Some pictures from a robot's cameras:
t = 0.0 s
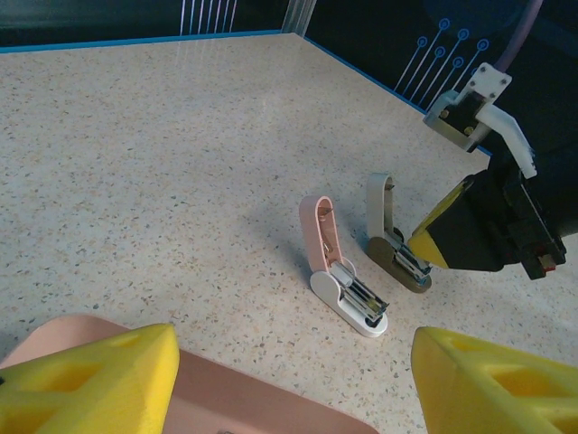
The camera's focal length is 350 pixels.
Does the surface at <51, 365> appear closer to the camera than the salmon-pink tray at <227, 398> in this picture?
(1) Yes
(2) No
1
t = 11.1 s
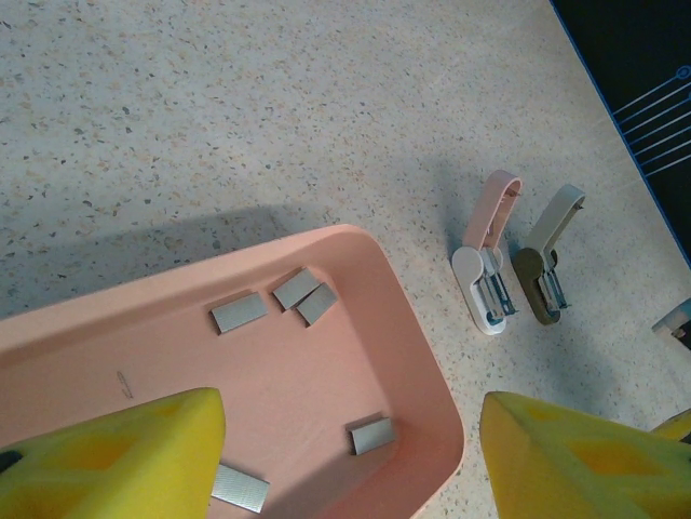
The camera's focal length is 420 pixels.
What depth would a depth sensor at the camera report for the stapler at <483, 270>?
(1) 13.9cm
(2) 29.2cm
2
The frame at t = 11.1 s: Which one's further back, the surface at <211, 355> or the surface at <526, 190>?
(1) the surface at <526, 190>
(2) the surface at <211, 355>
1
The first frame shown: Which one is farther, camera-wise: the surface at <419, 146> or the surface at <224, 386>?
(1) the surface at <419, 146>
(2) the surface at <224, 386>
1
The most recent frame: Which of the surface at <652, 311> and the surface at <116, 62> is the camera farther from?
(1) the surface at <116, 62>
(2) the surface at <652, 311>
2
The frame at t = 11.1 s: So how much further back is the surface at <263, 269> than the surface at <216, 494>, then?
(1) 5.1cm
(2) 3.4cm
2
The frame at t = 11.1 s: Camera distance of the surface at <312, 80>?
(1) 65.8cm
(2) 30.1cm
2
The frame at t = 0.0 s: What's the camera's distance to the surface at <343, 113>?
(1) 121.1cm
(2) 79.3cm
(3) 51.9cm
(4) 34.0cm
3
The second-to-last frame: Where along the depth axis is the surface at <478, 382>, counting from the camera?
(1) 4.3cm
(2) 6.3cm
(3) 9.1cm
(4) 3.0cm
2
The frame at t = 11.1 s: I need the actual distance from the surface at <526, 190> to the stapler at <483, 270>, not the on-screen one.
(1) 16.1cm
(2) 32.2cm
1
